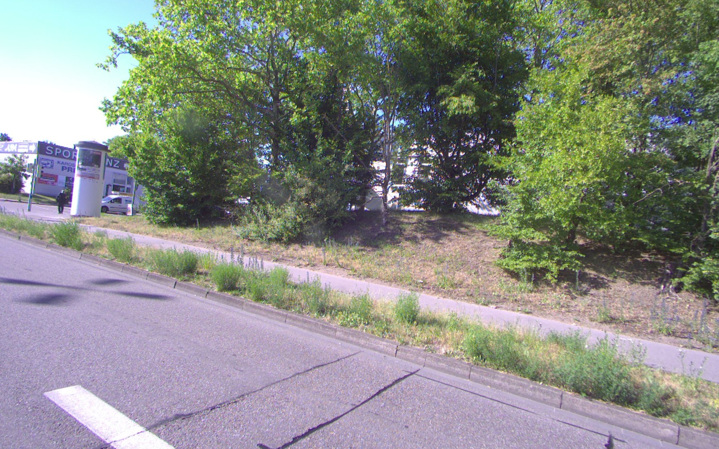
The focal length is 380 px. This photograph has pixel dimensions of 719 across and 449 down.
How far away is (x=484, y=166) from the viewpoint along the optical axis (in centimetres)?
1379

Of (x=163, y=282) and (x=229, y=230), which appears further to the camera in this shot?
(x=229, y=230)

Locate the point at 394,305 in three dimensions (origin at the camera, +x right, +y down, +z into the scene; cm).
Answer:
(64, 145, 709)

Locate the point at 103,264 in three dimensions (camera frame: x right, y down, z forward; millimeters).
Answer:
(-6201, 947, 9287)

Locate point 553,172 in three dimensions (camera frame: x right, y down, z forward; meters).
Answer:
(4.58, -1.18, 9.11)

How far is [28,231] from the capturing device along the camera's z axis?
1215 centimetres

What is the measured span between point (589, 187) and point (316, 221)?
28.4 feet

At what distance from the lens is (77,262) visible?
9550 mm

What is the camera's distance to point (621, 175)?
8587mm

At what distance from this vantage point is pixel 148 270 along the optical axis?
8.56m

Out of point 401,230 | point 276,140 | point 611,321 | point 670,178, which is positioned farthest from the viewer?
point 276,140

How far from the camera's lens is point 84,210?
20.9 m

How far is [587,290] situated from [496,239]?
8.42ft

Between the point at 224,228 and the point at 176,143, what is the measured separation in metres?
4.00

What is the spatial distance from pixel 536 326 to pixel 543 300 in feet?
6.25

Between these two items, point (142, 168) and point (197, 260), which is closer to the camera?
point (197, 260)

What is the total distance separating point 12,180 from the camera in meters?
43.1

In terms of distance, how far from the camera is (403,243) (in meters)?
12.9

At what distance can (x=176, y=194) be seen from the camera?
55.0 feet

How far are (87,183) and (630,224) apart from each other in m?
24.3

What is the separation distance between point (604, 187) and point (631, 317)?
10.2ft

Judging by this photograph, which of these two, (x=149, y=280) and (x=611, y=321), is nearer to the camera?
(x=611, y=321)

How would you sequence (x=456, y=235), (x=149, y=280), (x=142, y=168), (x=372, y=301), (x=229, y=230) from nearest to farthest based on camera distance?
(x=372, y=301)
(x=149, y=280)
(x=456, y=235)
(x=229, y=230)
(x=142, y=168)
